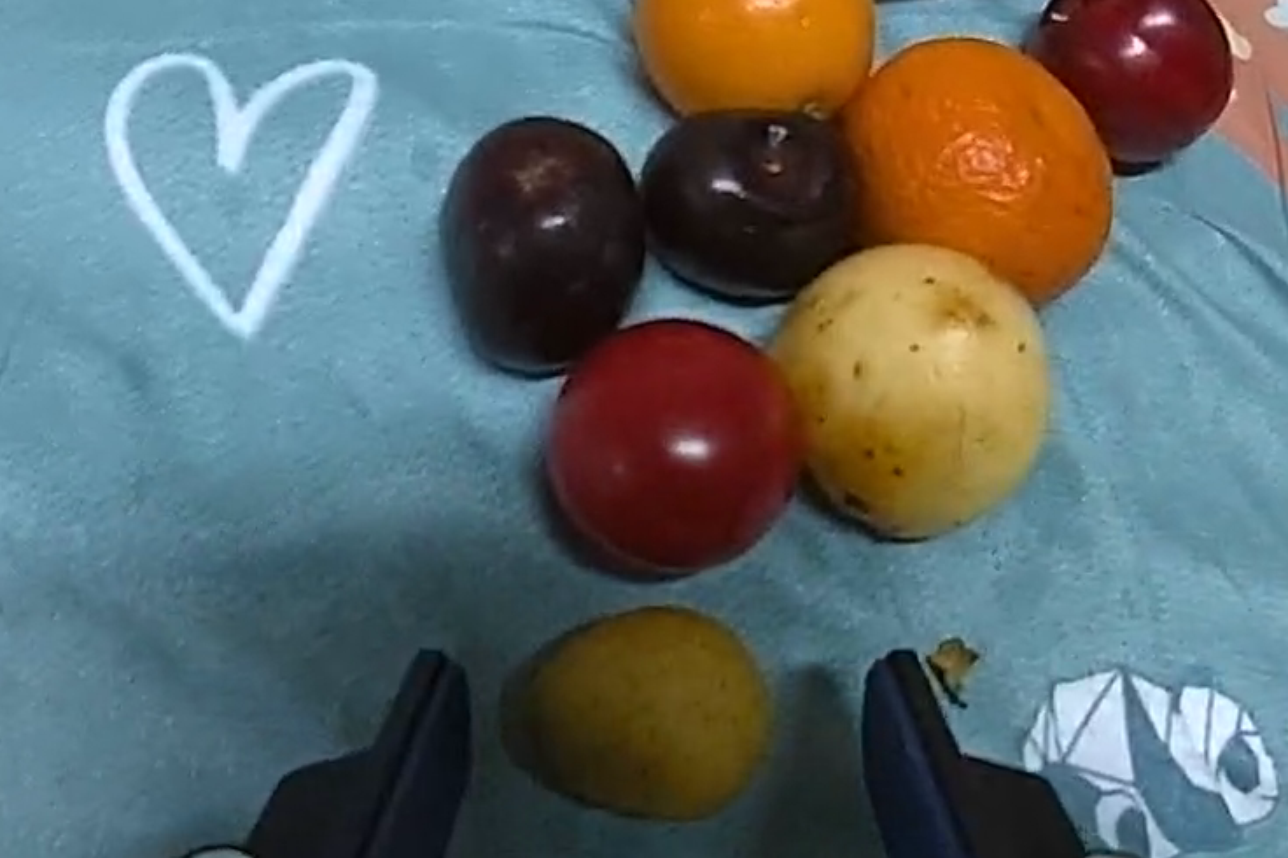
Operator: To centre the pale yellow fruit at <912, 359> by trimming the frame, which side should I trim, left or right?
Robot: Left.
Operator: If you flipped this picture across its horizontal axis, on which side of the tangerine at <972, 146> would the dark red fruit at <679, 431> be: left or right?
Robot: Left.
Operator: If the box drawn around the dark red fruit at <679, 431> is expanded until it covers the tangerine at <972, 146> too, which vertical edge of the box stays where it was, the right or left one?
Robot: Left.
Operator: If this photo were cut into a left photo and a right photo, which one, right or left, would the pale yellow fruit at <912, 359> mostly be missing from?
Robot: Left.
